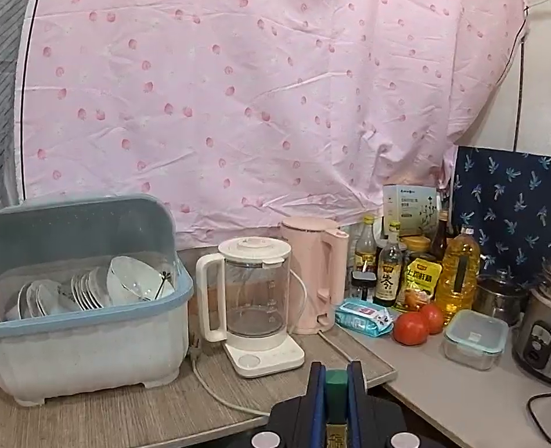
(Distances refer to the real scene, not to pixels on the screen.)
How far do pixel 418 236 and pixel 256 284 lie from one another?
2.269 ft

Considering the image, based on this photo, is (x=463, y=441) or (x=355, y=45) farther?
(x=355, y=45)

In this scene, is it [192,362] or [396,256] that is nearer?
[192,362]

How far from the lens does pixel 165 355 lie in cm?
54.7

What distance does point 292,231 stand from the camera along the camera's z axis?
0.752 m

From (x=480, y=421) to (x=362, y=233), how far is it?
66.6 centimetres

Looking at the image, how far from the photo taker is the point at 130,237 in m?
0.681

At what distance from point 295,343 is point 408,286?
44.2 cm

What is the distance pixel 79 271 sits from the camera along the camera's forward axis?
26.01 inches

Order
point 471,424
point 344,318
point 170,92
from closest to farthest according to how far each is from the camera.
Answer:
point 471,424 < point 170,92 < point 344,318

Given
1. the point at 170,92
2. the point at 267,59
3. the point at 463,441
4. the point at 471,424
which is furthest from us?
the point at 267,59

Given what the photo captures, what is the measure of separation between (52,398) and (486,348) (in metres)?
0.886

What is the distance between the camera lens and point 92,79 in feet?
2.049

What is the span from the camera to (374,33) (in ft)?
3.000

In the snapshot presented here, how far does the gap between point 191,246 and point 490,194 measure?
3.074 ft

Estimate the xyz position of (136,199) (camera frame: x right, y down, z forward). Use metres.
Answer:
(-0.247, -0.049, 0.603)

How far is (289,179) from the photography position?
35.37 inches

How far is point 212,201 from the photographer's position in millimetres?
812

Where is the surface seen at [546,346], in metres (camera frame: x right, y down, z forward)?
(0.580, 0.248, 0.574)

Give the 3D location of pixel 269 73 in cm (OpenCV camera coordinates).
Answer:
(-2.4, -35.4, 79.1)

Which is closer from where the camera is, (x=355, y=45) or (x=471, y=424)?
(x=471, y=424)

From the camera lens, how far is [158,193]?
75.2 centimetres

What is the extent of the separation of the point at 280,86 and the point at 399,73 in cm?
40.2
